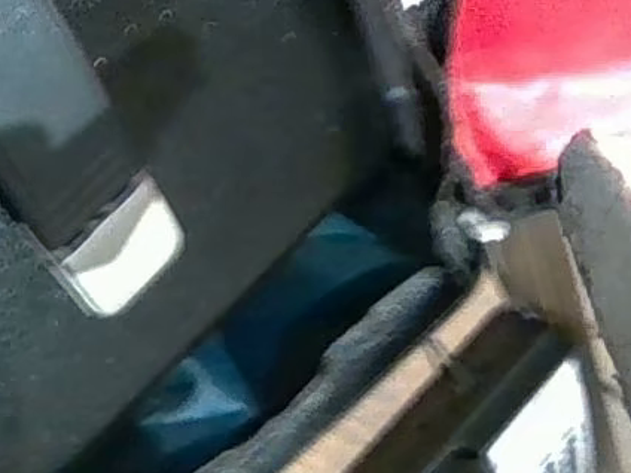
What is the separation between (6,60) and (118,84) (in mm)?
38

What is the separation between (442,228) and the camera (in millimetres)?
276

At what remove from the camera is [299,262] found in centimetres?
26.6

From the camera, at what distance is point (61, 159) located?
6.89 inches

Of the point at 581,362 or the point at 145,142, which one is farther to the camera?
the point at 581,362

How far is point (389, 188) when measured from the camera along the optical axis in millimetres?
273

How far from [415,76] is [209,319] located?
82 mm

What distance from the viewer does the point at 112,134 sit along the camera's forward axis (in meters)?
0.18

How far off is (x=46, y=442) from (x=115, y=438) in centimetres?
2.3

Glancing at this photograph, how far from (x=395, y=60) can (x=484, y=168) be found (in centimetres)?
4.6

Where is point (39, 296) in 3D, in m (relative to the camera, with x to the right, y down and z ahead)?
(-0.058, 0.013, 0.196)

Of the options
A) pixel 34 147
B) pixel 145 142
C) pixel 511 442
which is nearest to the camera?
pixel 34 147

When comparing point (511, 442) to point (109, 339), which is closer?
point (109, 339)

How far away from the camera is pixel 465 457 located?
588mm

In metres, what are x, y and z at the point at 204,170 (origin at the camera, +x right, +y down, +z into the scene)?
(-0.026, -0.015, 0.220)

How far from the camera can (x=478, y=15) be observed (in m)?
0.25

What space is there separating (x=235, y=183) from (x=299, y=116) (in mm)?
23

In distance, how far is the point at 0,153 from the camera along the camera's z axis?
6.44 inches

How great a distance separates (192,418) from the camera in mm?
252

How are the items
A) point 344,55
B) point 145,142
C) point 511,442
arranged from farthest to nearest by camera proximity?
point 511,442, point 344,55, point 145,142

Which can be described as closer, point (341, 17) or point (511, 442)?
point (341, 17)

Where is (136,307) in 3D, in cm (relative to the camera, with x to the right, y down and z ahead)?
(-4.2, 1.7, 22.2)

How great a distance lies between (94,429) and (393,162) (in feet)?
0.35
